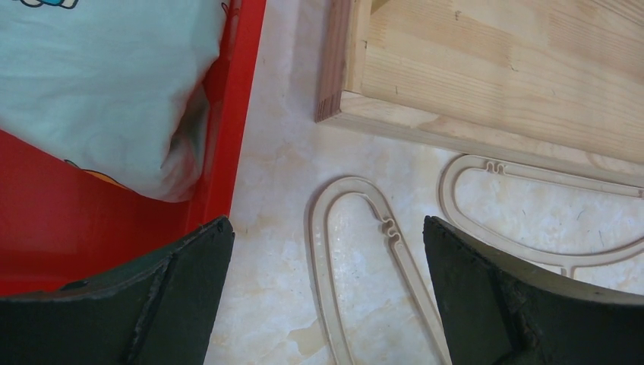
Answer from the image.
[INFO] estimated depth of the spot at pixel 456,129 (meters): 0.272
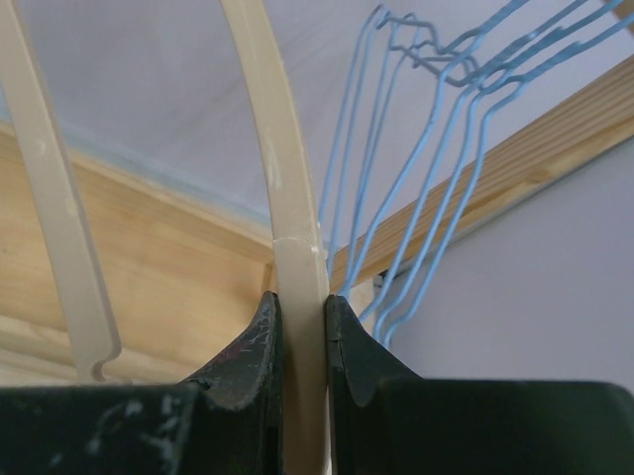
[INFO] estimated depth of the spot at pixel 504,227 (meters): 0.710
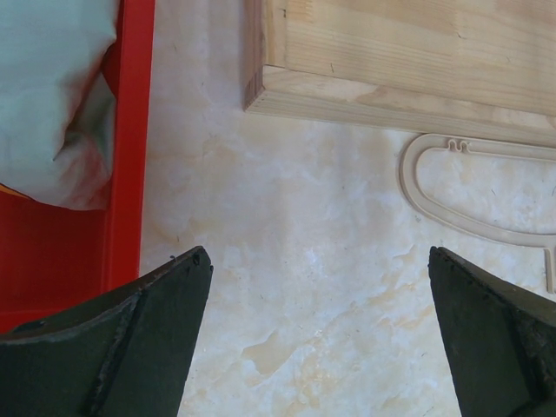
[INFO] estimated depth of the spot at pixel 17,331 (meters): 0.079
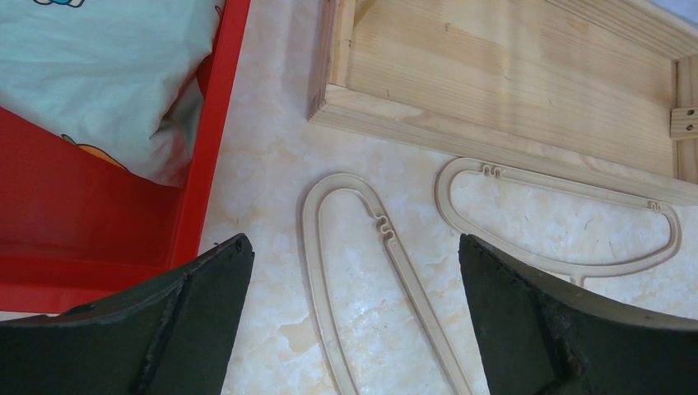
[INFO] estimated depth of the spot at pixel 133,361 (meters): 0.071
